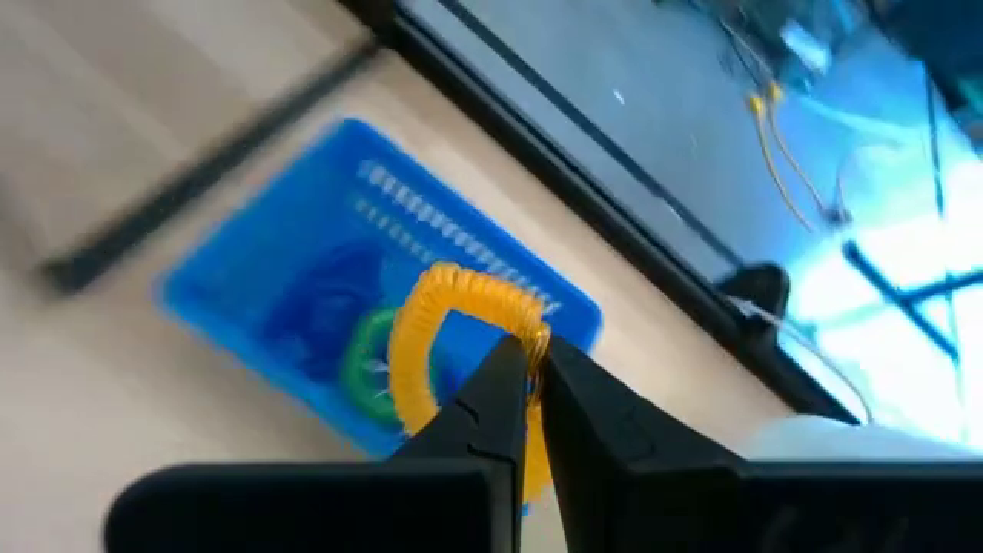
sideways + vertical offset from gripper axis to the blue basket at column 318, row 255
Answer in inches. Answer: left by 3.7 inches and down by 0.9 inches
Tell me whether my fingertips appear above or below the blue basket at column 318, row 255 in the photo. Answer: below
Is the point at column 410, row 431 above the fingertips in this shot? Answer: no
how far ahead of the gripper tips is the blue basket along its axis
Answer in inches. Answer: ~5.4 inches
